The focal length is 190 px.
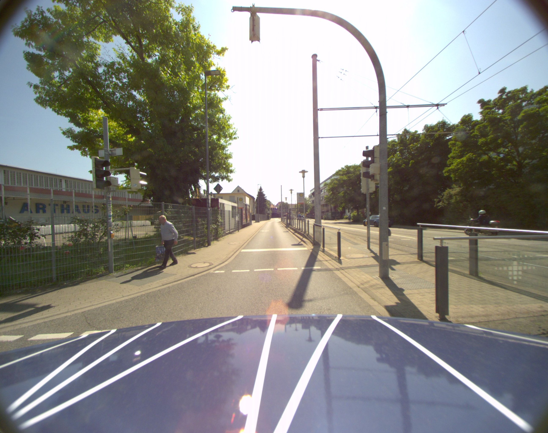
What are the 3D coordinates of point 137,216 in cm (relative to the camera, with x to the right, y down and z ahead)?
(-430, -8, 602)

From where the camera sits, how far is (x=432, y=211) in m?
24.7

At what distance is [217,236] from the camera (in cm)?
1282

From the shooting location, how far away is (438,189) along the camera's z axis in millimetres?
23656

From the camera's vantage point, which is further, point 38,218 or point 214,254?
point 38,218

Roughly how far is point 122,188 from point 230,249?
1680 inches

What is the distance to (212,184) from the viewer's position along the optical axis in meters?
14.3

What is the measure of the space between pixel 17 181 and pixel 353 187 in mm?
48668

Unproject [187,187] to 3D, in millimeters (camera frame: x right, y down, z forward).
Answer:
(-5989, -2134, 13072)

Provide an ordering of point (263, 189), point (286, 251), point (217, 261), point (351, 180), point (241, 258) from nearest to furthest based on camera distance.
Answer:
point (217, 261), point (241, 258), point (286, 251), point (351, 180), point (263, 189)

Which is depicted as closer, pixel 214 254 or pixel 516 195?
pixel 214 254

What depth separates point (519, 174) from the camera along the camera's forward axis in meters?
14.1

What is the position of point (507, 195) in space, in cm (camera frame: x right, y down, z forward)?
(1609, -160, 1332)

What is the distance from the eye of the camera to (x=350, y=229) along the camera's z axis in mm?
16595

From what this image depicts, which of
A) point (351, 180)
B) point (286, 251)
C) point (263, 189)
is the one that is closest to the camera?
point (286, 251)

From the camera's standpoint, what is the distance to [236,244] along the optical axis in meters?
11.6

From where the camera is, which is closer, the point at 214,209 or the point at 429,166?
the point at 214,209

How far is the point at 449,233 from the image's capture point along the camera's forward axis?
43.0 feet

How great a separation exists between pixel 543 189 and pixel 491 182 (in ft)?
14.5

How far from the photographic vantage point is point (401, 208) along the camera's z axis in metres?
25.4

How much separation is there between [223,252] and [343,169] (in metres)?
34.8

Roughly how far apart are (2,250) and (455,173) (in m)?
24.4

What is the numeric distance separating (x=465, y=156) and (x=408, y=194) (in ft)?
29.5
